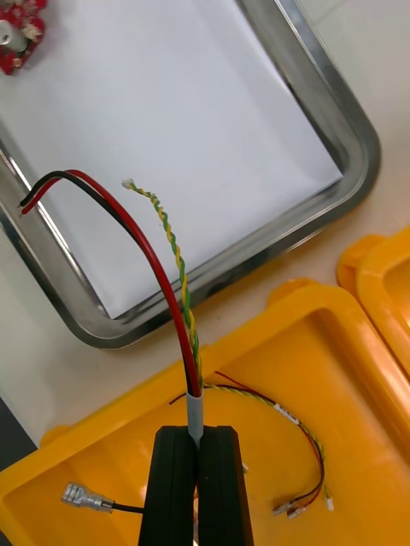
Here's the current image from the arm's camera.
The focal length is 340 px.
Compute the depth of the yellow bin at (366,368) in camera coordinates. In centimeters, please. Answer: About 20.7 cm from the camera.
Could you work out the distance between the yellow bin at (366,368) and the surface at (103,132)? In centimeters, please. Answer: The distance is about 25.2 cm.
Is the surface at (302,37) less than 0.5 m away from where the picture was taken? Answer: Yes
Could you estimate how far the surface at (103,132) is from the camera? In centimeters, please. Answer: Somewhere near 26.4 cm.
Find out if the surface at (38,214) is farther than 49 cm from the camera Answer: No
